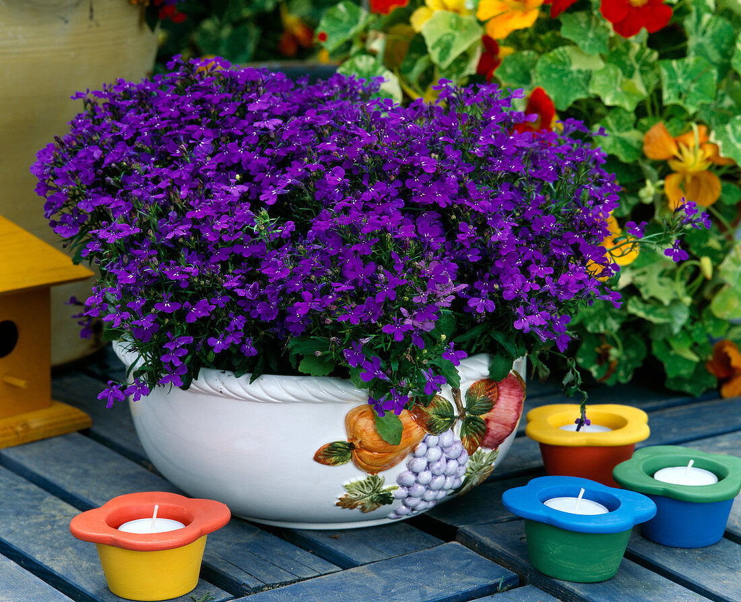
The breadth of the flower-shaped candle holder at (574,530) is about 78 mm.
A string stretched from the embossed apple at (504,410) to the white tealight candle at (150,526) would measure 239 mm.
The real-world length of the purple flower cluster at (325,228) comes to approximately 344 mm.
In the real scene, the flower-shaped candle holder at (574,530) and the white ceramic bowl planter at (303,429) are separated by 176 mm, point to point.
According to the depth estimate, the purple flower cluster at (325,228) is 758 mm from the camera.
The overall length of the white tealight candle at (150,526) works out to 40 mm.
